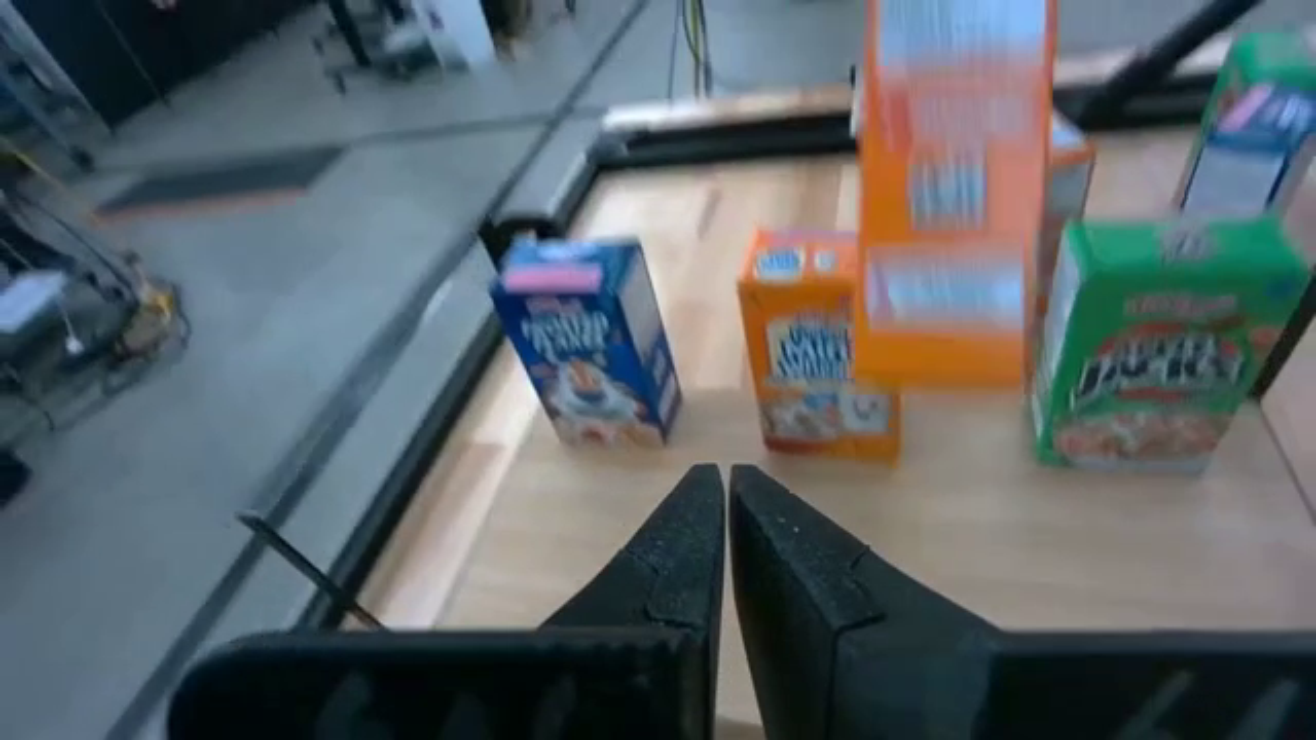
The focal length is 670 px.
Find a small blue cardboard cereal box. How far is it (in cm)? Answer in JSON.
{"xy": [572, 288], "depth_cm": 32.9}
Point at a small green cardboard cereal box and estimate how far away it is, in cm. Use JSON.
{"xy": [1177, 290], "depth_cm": 25.4}
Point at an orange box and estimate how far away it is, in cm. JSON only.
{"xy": [829, 414], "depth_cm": 34.4}
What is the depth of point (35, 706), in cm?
145.5
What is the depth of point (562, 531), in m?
0.376
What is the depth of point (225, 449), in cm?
194.2
